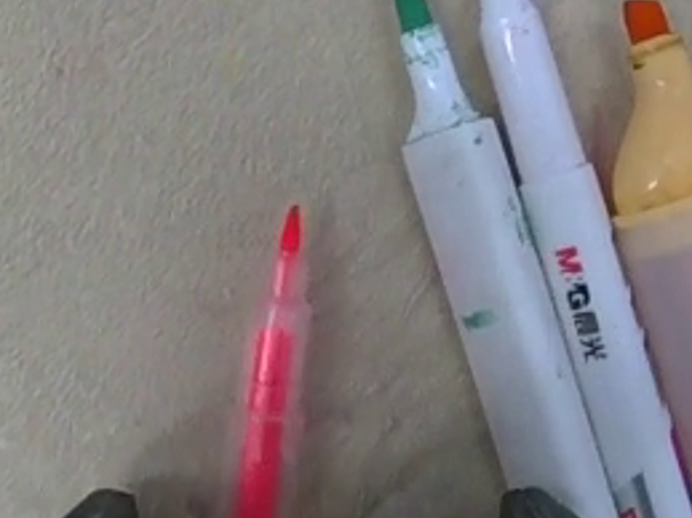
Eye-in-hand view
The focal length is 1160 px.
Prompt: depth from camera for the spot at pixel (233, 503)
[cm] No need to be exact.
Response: 15cm.

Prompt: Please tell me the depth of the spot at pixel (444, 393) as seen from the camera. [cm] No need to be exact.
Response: 15cm.

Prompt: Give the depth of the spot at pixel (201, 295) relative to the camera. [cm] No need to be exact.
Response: 15cm.

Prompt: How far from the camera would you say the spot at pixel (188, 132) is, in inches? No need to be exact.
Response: 6in.

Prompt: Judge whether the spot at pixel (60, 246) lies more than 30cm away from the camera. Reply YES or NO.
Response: NO.

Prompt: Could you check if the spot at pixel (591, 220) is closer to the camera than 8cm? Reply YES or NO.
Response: NO.

